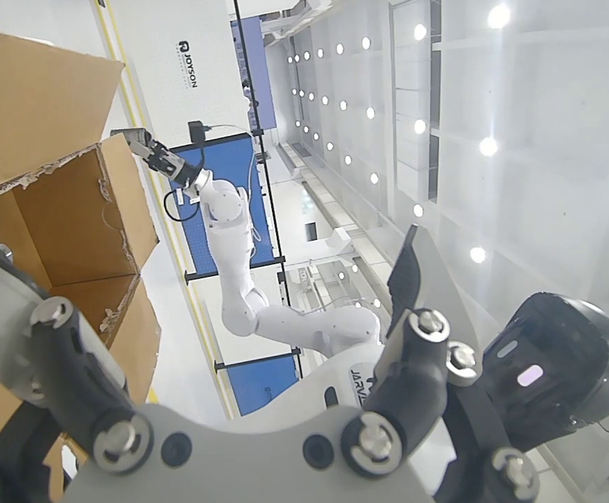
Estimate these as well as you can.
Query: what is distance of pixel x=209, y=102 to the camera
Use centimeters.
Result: 277.6
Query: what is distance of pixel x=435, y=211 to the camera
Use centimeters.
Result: 672.8
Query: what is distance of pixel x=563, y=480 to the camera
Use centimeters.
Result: 569.7
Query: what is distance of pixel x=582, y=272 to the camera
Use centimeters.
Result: 484.1
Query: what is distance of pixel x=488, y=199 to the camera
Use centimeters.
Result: 571.9
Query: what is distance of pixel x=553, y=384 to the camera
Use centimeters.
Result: 51.2
